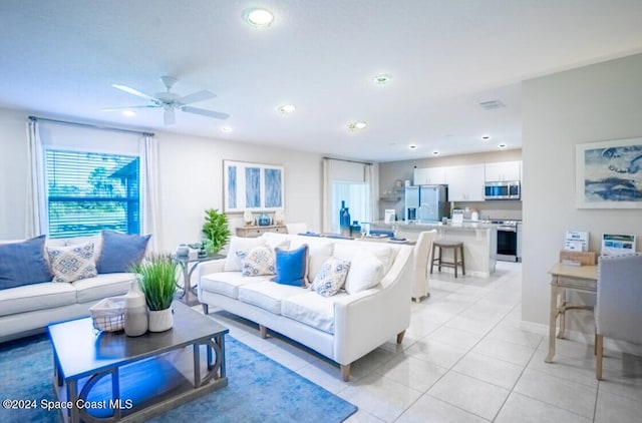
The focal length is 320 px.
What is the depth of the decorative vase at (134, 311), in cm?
218.2
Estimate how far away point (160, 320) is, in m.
2.266
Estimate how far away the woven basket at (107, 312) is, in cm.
224.4
